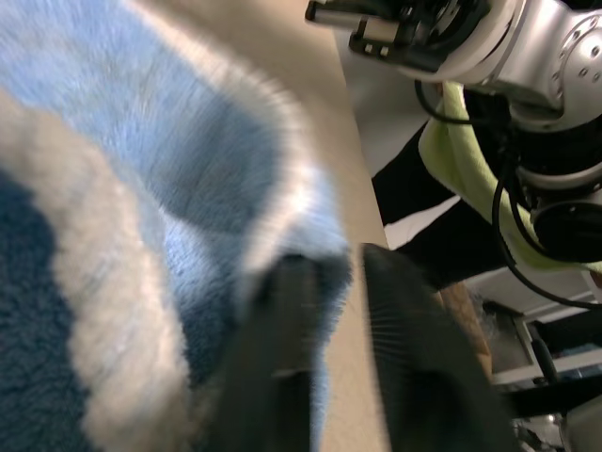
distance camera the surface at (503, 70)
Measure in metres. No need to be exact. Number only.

0.19

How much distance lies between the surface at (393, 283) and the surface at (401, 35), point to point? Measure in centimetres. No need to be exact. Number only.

13

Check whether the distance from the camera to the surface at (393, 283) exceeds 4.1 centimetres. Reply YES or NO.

YES

